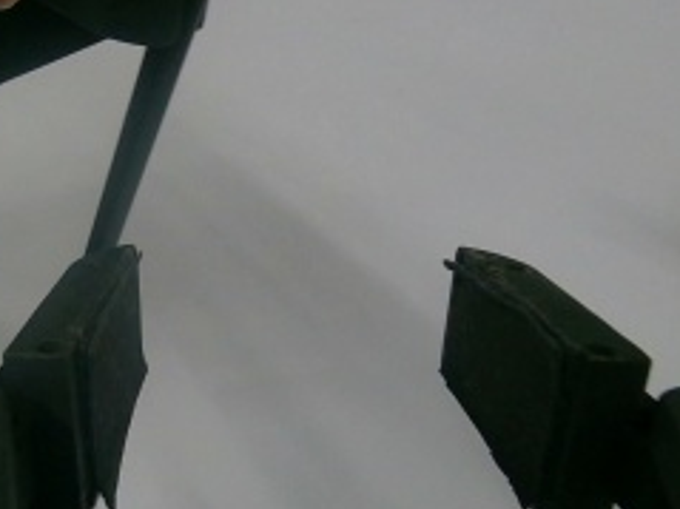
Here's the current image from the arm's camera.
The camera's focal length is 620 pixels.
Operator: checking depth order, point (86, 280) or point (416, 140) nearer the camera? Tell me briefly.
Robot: Point (86, 280) is closest.
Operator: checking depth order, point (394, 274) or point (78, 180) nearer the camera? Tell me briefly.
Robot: Point (394, 274) is closest.
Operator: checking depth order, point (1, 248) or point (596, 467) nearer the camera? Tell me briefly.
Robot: Point (596, 467) is closest.
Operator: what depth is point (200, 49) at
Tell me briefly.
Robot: I'd estimate 413 millimeters.
